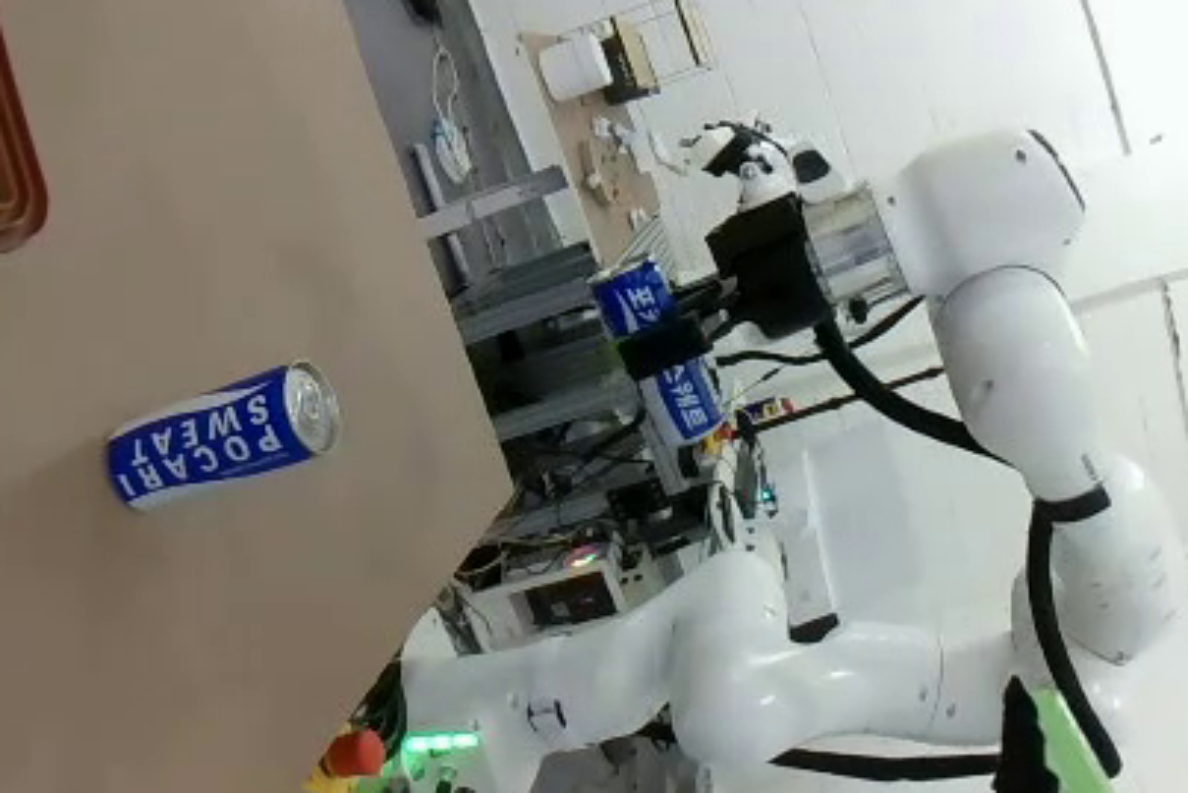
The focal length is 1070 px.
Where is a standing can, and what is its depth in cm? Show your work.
Pixel: (222, 440)
Endpoints: (209, 392), (234, 477)
Size in pixels = √((234 - 209)² + (477 - 392)²) = 89 px
True size ≈ 4.7 cm
Depth = focal length × true size / size in pixels = 1070 × 4.7 / 89 = 56.5 cm
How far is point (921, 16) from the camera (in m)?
3.824
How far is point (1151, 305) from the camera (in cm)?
411.0
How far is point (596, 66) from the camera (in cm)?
256.4
